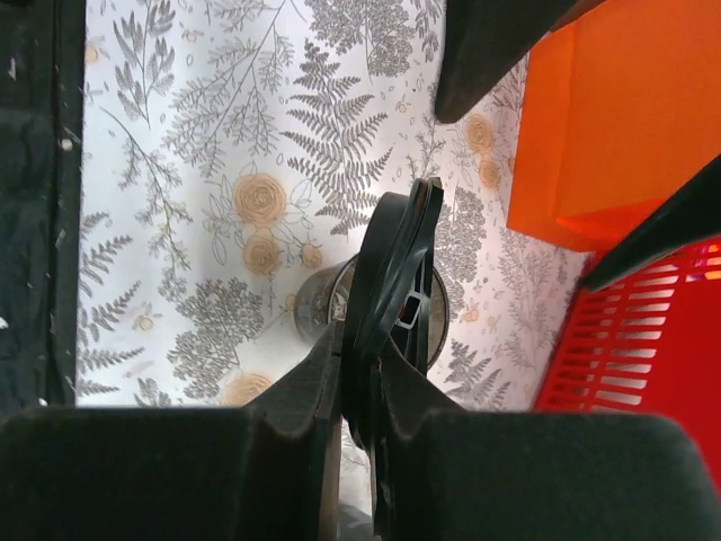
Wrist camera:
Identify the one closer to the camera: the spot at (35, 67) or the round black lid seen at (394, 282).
The round black lid seen at (394, 282).
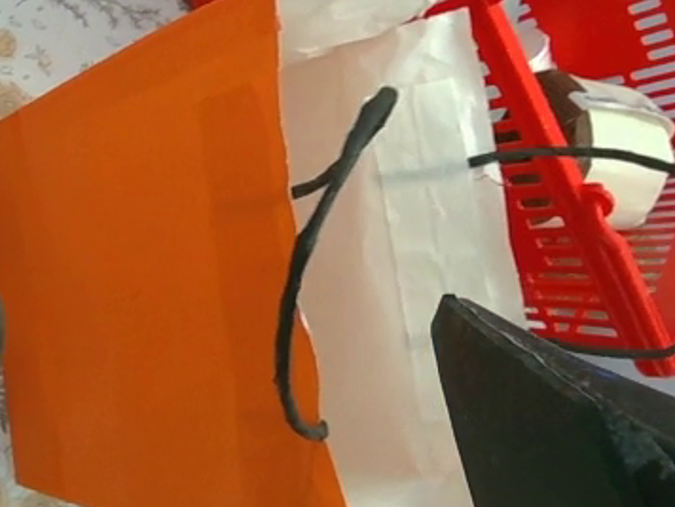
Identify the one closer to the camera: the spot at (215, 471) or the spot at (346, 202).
The spot at (215, 471).
